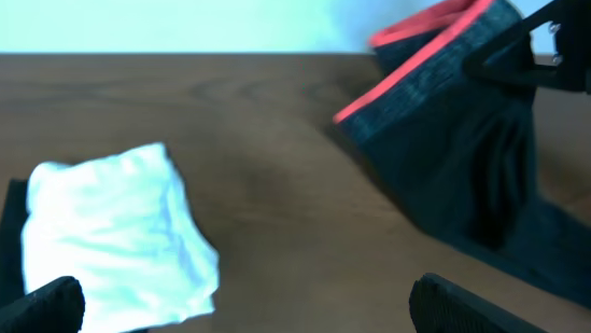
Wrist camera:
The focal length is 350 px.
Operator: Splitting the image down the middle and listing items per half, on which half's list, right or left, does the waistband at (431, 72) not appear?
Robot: left
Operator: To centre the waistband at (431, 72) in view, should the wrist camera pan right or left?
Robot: right
